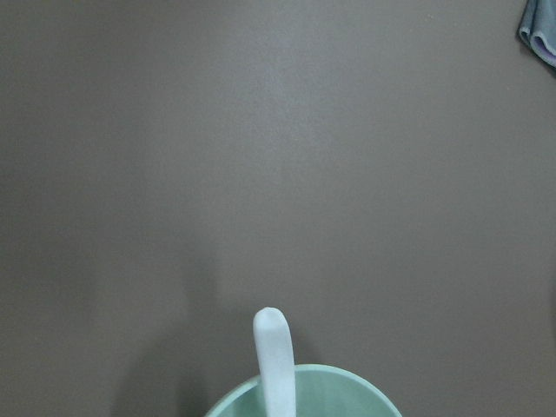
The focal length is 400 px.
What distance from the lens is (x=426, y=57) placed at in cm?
35.5

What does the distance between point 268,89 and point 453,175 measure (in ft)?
0.554

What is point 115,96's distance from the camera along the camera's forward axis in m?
0.260

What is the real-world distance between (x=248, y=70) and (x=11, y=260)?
0.639 ft

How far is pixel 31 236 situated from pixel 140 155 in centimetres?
7.7

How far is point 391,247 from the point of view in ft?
0.984

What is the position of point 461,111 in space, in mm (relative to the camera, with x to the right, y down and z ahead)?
(161, -87, 354)

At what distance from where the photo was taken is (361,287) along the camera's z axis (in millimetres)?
285

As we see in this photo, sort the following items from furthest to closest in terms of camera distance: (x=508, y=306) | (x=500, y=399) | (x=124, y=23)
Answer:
(x=508, y=306)
(x=500, y=399)
(x=124, y=23)

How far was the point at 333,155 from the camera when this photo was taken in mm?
302

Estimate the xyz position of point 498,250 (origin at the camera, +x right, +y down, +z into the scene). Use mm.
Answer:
(181, 33, 332)

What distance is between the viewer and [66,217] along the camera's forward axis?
0.235 m

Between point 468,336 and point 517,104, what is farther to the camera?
point 517,104

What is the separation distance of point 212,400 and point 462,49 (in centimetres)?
36.1

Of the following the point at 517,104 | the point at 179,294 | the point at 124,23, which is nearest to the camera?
the point at 179,294

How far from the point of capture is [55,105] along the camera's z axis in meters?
0.247

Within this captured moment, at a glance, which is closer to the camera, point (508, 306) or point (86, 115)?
point (86, 115)

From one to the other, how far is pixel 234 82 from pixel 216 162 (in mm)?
63

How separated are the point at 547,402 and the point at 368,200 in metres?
0.213

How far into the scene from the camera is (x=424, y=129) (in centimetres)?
33.6

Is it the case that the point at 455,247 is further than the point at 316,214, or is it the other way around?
the point at 455,247

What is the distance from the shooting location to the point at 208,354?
0.794 feet

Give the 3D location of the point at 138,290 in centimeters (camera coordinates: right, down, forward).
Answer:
(-8.2, 4.7, 23.8)
